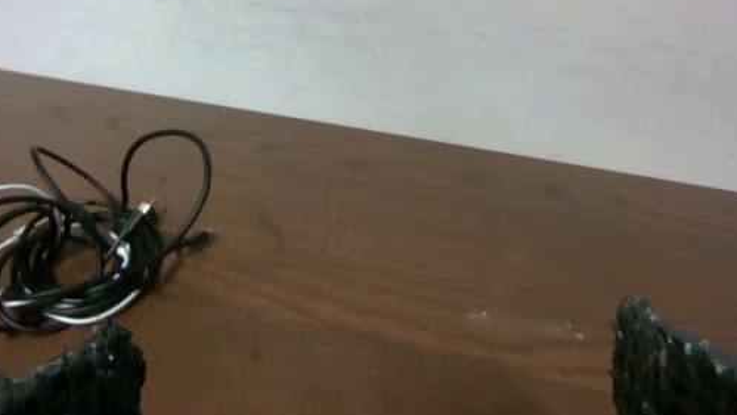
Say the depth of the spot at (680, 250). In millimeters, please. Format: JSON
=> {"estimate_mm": 444}
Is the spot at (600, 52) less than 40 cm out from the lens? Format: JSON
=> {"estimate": false}
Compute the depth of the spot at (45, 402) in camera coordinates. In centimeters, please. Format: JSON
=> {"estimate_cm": 7.1}
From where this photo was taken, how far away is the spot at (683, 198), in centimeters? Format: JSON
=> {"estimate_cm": 52.9}
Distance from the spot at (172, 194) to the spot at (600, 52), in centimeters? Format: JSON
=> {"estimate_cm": 47.8}
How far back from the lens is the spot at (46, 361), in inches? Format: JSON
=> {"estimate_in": 11.5}
